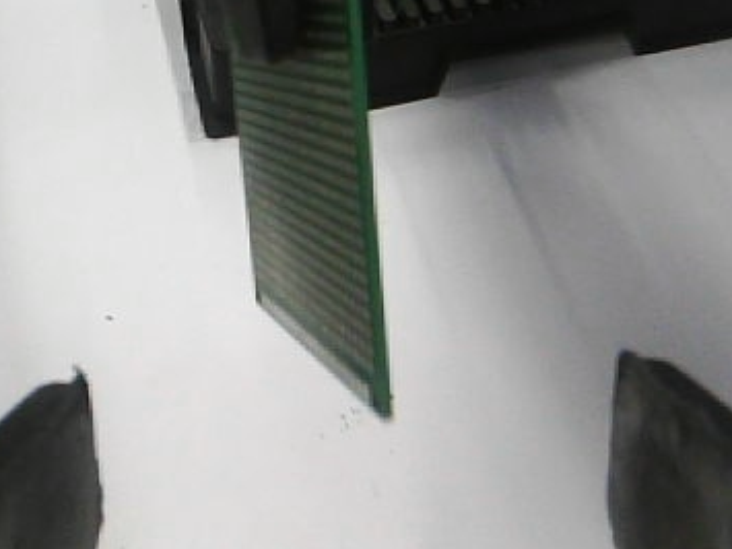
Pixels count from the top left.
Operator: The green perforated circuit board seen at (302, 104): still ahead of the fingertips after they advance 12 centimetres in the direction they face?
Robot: nope
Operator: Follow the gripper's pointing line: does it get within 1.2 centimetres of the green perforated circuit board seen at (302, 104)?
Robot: nope
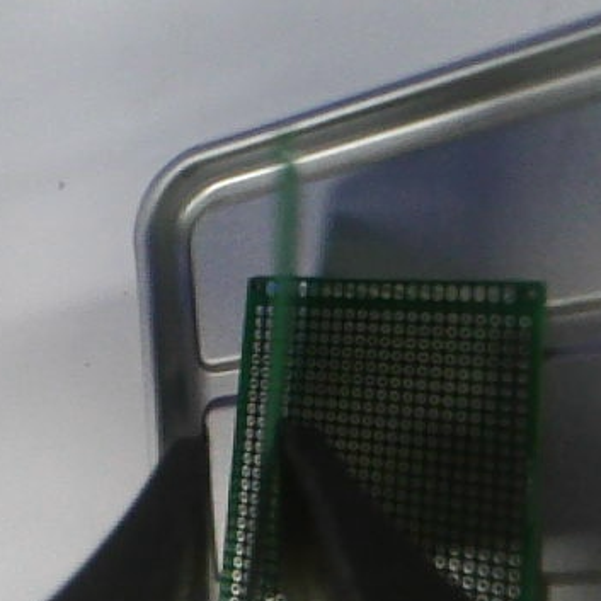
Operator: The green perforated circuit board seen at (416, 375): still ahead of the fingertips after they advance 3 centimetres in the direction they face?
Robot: yep
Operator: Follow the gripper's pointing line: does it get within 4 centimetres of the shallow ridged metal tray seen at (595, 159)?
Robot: nope
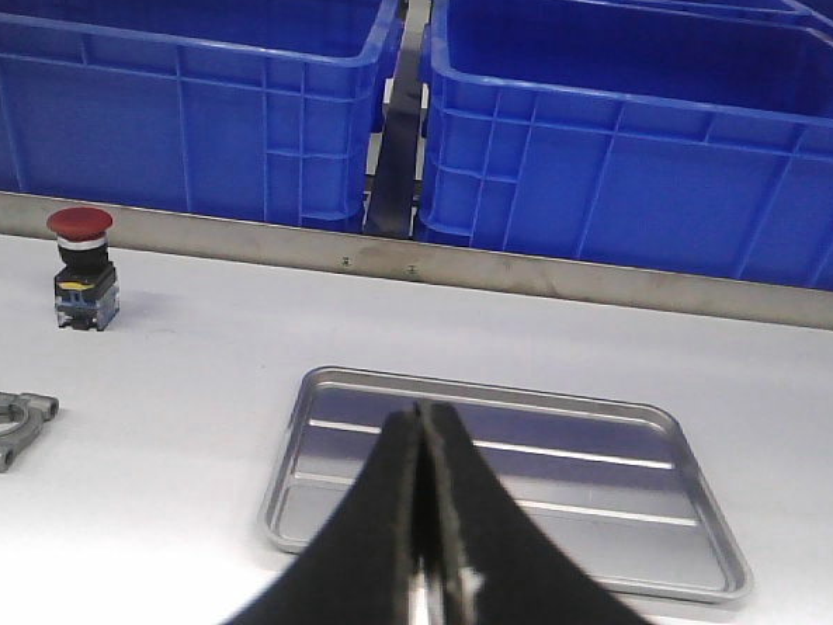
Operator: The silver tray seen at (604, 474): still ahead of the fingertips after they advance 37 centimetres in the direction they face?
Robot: nope
